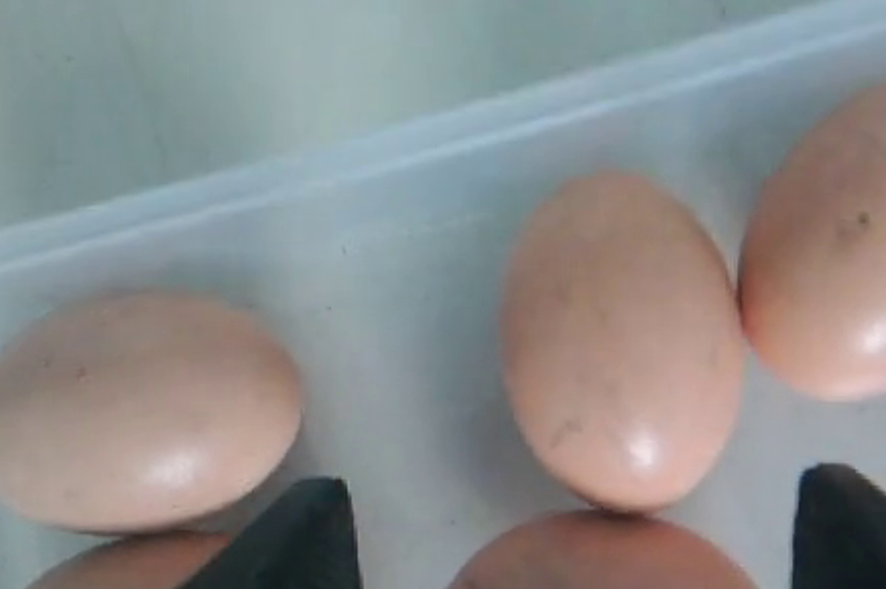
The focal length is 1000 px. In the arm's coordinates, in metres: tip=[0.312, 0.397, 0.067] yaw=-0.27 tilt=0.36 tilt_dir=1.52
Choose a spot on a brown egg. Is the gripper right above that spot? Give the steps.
Brown egg: at (884, 230)
Going straight down, the gripper lands at: (586, 475)
Error right in the picture ≈ 0.046 m
Error up in the picture ≈ 0.040 m
Picture right, in the arm's axes = (cos(yaw), sin(yaw)) = (cos(-0.27), sin(-0.27)) = (0.964, -0.267)
Picture up, in the arm's axes = (-sin(yaw), cos(yaw)) = (0.267, 0.964)
Move = error right * picture right + error up * picture up = 0.046 * (0.964, -0.267) + 0.040 * (0.267, 0.964) = (0.055, 0.026) m
Goal = tip + move = (0.312, 0.397) + (0.055, 0.026) = (0.367, 0.423) m
Distance to move = sqrt(0.055^2 + 0.026^2) = 0.061 m
Lined up (within 0.02 m)? 0.061 >= 0.02, so no
